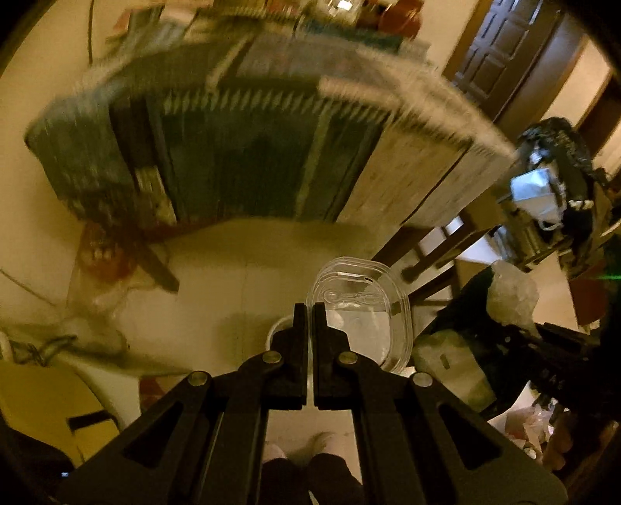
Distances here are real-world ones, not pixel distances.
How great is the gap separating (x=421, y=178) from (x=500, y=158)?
0.481 ft

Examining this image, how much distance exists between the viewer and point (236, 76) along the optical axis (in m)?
0.178

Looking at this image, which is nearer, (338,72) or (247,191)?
(338,72)

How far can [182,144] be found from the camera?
0.673ft

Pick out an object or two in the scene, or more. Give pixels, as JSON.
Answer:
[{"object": "clear plastic container", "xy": [365, 311]}, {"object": "bag", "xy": [512, 295]}]

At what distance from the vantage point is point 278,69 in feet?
0.653

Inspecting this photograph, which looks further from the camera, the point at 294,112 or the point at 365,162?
the point at 365,162

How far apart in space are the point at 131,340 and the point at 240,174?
72.2 cm

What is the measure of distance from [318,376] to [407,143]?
26.1cm

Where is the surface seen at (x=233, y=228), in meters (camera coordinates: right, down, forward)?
(-0.294, -0.082, 0.865)

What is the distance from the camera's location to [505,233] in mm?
1204

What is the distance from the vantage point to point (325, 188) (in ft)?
1.001

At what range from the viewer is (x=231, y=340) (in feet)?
2.250

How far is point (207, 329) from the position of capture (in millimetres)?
681

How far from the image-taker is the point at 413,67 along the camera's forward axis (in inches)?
14.00

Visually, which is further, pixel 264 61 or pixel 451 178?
pixel 451 178

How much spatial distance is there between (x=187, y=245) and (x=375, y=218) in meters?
0.693

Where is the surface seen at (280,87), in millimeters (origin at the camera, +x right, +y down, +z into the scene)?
(-28, -149, 180)
